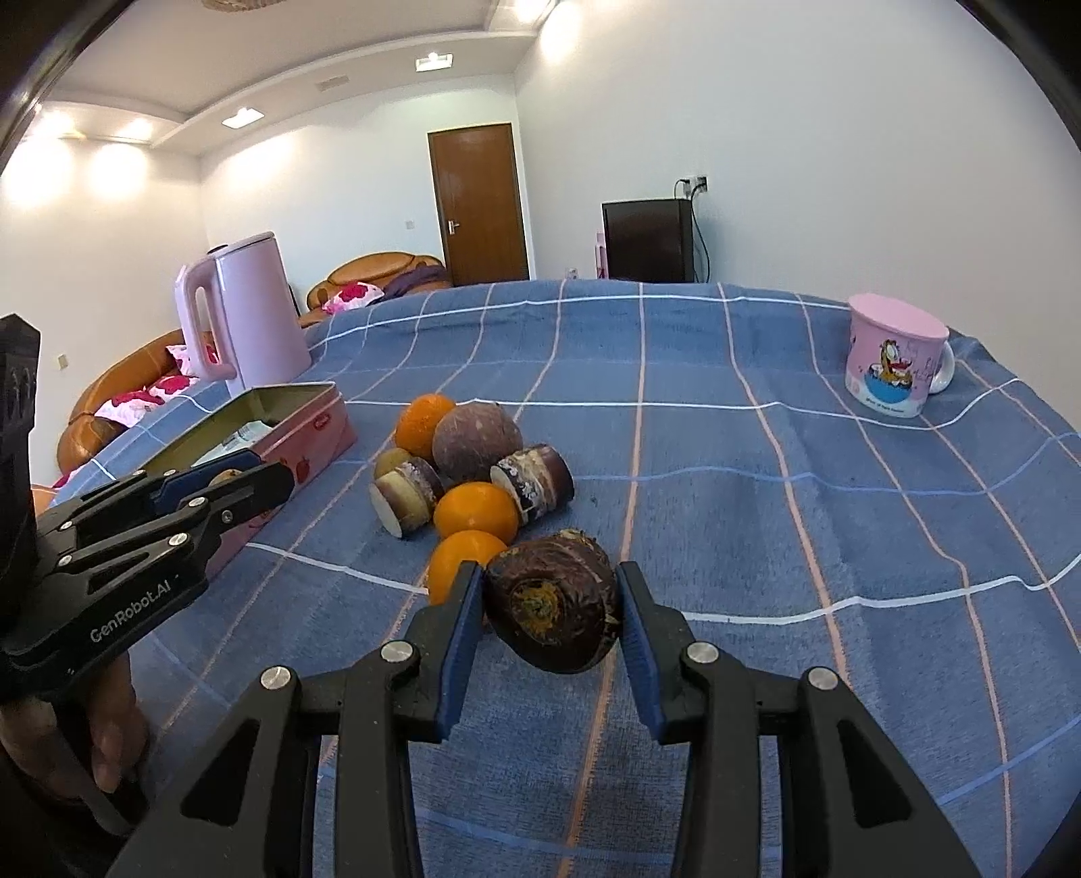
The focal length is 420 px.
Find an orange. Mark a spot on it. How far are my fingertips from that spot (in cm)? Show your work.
Where the fingertips would meet: at (548, 579), depth ~ 12.9 cm
Orange: at (486, 507), depth ~ 17.9 cm
Forward = object depth - fingertip depth = 17.9 - 12.9 = 5.0 cm
Right of the fingertips ~ -2.7 cm
Down from the fingertips ~ -1.8 cm
Straight-line distance = sqrt(forward**2 + right**2 + down**2) = sqrt(5.0**2 + (-2.7)**2 + (-1.8)**2) = 6.0 cm
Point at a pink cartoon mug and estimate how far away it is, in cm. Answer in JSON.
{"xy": [887, 352], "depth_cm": 23.7}
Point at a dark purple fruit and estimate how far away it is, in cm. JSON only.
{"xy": [553, 598], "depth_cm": 10.2}
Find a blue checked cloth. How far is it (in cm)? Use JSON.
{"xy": [809, 529], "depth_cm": 17.1}
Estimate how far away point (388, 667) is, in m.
0.068
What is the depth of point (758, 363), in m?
0.350
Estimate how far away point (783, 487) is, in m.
0.198
